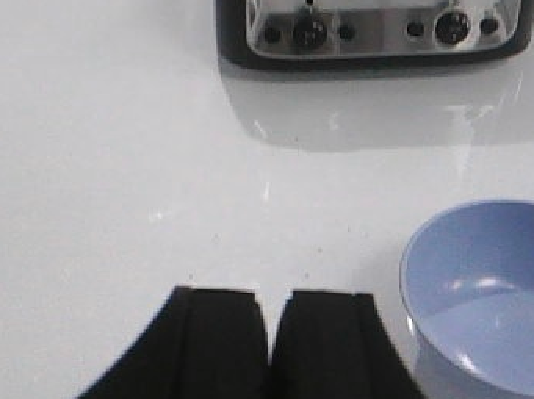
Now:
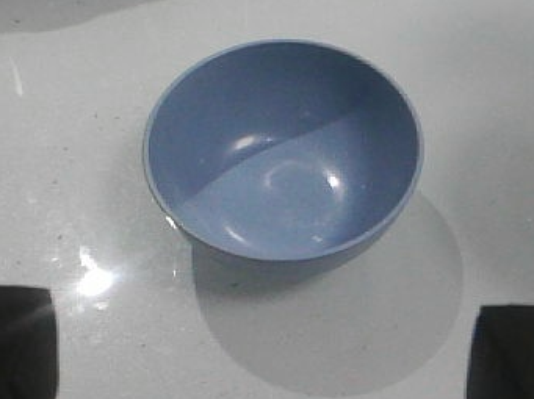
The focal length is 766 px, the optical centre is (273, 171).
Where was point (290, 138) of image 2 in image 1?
[524, 290]
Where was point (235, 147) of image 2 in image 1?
[477, 285]
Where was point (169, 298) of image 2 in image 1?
hidden
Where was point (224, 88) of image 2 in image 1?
[475, 231]
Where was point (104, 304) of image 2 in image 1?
hidden
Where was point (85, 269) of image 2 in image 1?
hidden
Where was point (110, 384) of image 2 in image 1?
out of view
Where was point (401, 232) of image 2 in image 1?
out of view
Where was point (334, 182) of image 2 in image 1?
out of view
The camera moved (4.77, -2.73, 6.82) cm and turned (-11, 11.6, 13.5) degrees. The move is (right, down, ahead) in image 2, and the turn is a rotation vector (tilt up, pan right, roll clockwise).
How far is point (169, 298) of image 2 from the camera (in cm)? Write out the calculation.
Same point in image 1: hidden, so can't triangulate
Depth by eye ~ 38.3 cm
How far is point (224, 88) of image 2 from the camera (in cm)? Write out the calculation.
Same point in image 1: (475, 231)
Lens distortion: small
Corrected for the turn = (475, 231) rotated by (11, -11.6, -13.5) degrees = (308, 55)
Disparity in x = 308 - 224 = 84 px
Pixels from centre = 308 - 273 = 35 px
Depth = (focal length * move right - pixels from centre * move ahead) / disparity = (766 * 4.77 - 35 * 6.82) / 84 = (3653.82 - 238.7) / 84 = 3415.12 / 84 = 40.7 cm
